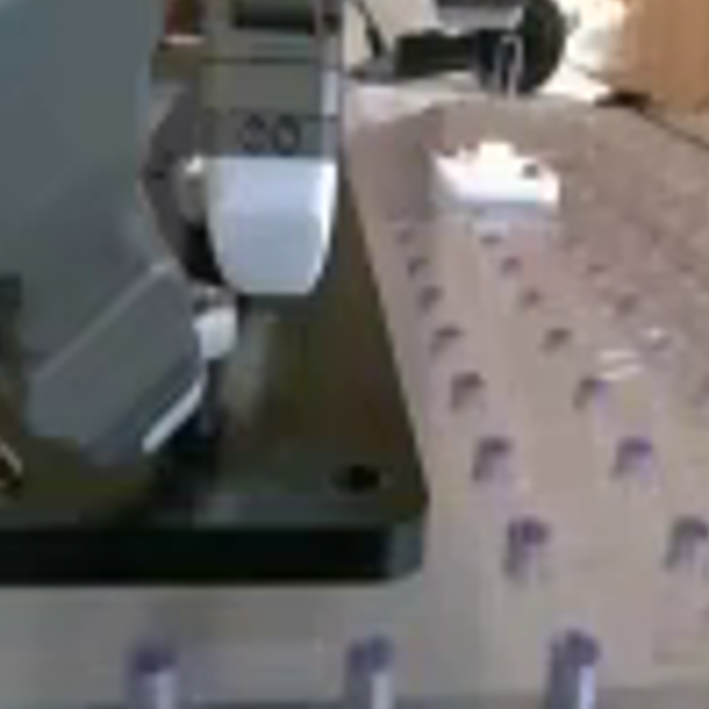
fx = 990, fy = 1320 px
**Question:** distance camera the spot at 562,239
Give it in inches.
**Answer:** The spot at 562,239 sits about 11.5 inches away.

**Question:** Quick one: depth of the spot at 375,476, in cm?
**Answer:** Approximately 14.2 centimetres.

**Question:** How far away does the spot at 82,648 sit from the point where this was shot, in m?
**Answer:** Looks like 0.120 metres.

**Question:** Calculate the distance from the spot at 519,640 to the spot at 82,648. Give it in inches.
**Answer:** Around 2.1 inches.

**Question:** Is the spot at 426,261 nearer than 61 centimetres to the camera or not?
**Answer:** Yes.

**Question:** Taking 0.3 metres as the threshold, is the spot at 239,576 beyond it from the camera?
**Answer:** No.

